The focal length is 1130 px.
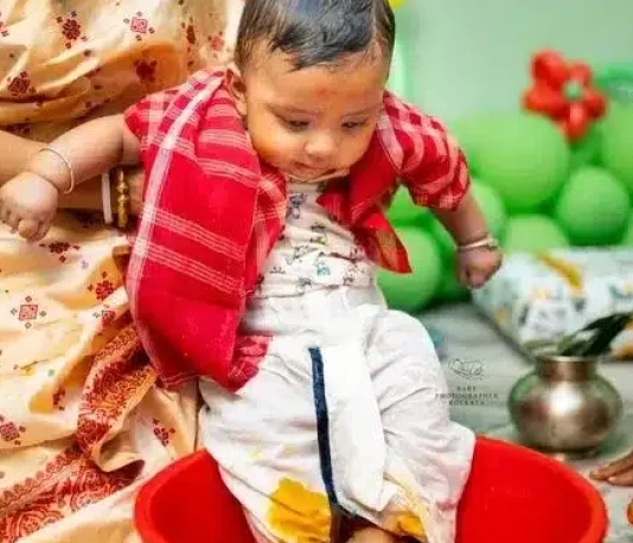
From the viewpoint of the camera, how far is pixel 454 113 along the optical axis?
2496mm

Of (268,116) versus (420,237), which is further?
(420,237)

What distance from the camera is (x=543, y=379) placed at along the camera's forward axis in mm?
1481

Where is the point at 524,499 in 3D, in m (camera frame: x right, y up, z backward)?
(0.21, -0.23, -1.12)

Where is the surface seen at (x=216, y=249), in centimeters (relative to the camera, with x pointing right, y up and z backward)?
(-9, 2, -105)

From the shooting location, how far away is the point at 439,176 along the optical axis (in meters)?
1.20

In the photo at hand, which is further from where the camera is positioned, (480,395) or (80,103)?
(480,395)

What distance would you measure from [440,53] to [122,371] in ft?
5.02

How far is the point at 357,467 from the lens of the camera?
101 cm

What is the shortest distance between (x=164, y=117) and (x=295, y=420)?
313mm

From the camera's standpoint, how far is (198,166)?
1055mm

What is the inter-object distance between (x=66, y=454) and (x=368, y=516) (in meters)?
0.30

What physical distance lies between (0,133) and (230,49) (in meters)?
0.30

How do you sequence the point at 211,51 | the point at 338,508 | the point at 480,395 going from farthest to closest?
the point at 480,395, the point at 211,51, the point at 338,508

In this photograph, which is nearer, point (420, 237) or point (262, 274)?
point (262, 274)

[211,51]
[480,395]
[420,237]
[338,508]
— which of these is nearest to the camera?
[338,508]

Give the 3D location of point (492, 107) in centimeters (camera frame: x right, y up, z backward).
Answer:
(39, 36, -252)

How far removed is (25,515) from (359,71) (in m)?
0.52

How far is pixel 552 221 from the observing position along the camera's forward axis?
2.36 metres

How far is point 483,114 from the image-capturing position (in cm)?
243

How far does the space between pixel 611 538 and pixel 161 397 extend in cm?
51

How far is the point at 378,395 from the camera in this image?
1.06 m

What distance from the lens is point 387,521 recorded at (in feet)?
3.31
